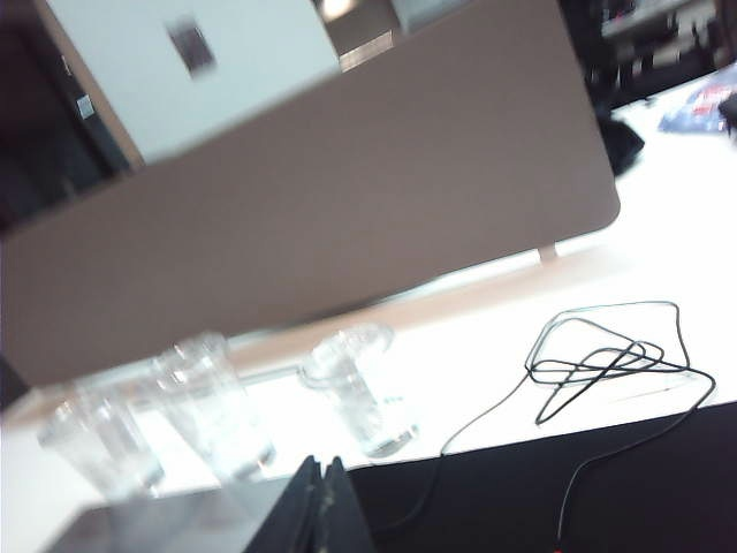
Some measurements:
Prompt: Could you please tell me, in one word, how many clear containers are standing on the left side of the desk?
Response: Three

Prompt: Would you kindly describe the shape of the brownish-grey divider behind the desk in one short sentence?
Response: It is a long, flat rectangle with a rounded corner.

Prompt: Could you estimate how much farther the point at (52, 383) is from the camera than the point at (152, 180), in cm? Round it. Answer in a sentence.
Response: Compared with the point at (152, 180), the point at (52, 383) is farther from the lens by 32 centimeters.

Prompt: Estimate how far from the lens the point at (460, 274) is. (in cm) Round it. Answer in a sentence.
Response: The z-distance from the camera to the point at (460, 274) is 81 centimeters.

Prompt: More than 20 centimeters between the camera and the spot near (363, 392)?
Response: Yes.

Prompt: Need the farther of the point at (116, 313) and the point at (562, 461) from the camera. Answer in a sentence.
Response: Between the point at (116, 313) and the point at (562, 461), the one lying at greater depth is the point at (116, 313).

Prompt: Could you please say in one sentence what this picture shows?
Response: The picture shows a tilted view of a bright white desk with some clear containers and a loosely coiled dark cable, in front of a brownish-grey divider.

